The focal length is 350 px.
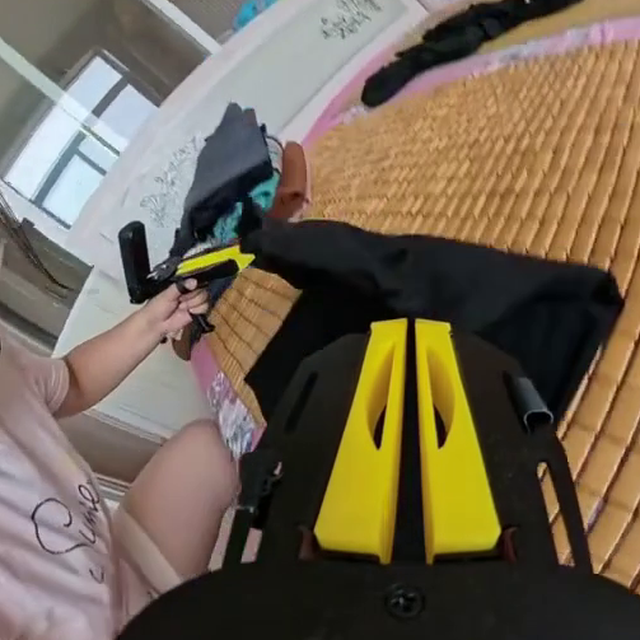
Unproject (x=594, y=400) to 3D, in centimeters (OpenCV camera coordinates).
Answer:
(19.8, 6.1, 20.3)

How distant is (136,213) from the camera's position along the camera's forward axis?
1228 millimetres

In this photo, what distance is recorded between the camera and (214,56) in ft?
3.943

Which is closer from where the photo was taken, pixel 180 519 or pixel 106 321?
pixel 180 519

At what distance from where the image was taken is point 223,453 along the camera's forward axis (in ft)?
2.161

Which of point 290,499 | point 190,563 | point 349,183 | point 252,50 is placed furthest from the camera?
point 252,50

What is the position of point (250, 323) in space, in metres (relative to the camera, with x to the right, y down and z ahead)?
(-0.152, 0.008, 0.770)

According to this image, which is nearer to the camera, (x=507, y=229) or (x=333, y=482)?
(x=333, y=482)

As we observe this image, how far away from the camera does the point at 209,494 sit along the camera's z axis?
2.048ft

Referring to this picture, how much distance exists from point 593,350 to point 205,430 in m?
0.678

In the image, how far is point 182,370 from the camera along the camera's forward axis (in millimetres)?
1558

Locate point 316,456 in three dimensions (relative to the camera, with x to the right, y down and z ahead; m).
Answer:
(-0.002, 0.029, 0.074)

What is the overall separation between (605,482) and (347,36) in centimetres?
183.3

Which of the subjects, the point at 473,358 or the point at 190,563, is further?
the point at 190,563

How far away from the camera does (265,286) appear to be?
31.68 inches

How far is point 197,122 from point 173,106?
0.120 meters

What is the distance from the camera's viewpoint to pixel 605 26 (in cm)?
39.4

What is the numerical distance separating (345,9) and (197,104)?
0.834 metres

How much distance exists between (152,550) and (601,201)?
0.829 metres

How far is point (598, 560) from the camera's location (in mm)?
149

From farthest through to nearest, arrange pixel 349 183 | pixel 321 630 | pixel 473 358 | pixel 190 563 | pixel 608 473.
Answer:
pixel 349 183
pixel 190 563
pixel 608 473
pixel 473 358
pixel 321 630

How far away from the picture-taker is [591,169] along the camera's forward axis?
11.75 inches

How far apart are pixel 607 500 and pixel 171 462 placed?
0.693 metres
